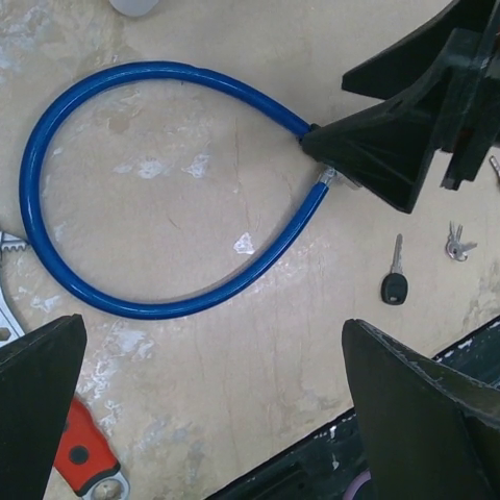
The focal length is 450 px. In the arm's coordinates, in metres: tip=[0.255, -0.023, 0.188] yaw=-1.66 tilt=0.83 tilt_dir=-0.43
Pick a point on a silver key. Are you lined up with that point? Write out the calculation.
Silver key: pixel (457, 249)
Where the gripper would land, going straight down: (132, 270)
Offset right in the image ≈ 0.310 m
Offset up in the image ≈ 0.012 m
Image right, in the arm's axes = (cos(yaw), sin(yaw)) = (cos(-1.66), sin(-1.66)) = (-0.089, -0.996)
Image up, in the arm's axes = (-sin(yaw), cos(yaw)) = (0.996, -0.089)
Move = offset right × image right + offset up × image up = 0.310 × (-0.089, -0.996) + 0.012 × (0.996, -0.089) = (-0.016, -0.310) m
Goal = tip + move = (0.255, -0.023) + (-0.016, -0.310) = (0.239, -0.333) m
Distance to move = √((-0.016)² + (-0.310)²) = 0.310 m
Lined up (within 0.02 m)? 0.310 ≥ 0.02, so no
